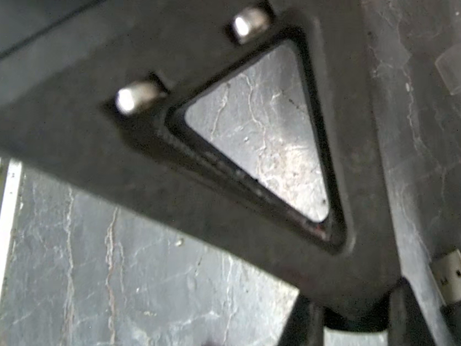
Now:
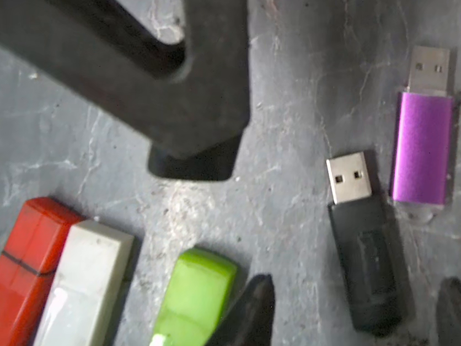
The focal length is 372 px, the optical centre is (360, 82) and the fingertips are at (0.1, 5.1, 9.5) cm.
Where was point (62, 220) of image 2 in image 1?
out of view
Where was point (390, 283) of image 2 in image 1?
out of view
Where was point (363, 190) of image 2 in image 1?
out of view
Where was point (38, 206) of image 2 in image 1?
out of view
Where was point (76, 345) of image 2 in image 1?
out of view
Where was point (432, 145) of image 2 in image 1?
out of view
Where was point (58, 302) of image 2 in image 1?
out of view
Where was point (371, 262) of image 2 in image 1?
out of view
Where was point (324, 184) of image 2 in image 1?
[431, 288]
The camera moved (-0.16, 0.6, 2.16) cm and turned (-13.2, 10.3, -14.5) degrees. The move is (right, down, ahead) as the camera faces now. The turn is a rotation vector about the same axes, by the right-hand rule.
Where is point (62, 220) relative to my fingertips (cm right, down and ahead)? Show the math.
Match in image 1: out of view, so can't triangulate
Depth ≈ 11.9 cm
Right of the camera ≈ -9.5 cm
Down from the camera ≈ 4.1 cm
From the fingertips = (right, down, depth) − fingertips = (-9.5, 4.1, 11.9) − (0.1, 5.1, 9.5) = (-9.6, -1.0, 2.4) cm
If I closed now, would that point be between the fingertips? no
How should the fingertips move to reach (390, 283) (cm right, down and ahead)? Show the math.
Match in image 1: out of view, so can't triangulate
Depth ≈ 11.5 cm
Right of the camera ≈ 0.9 cm
Down from the camera ≈ 5.8 cm
From the fingertips = (right, down, depth) − fingertips = (0.9, 5.8, 11.5) − (0.1, 5.1, 9.5) = (0.8, 0.7, 2.0) cm
If I closed now, would that point be between the fingertips? maybe
